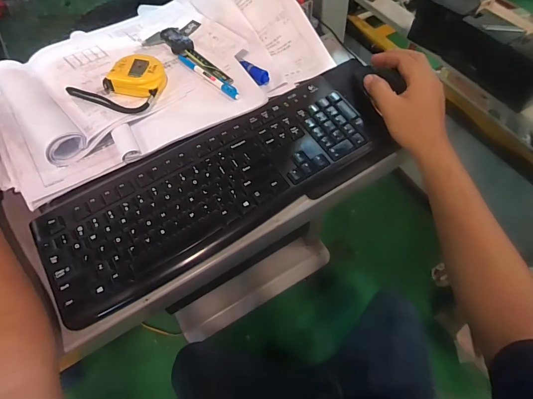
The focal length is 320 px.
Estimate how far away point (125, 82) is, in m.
0.425
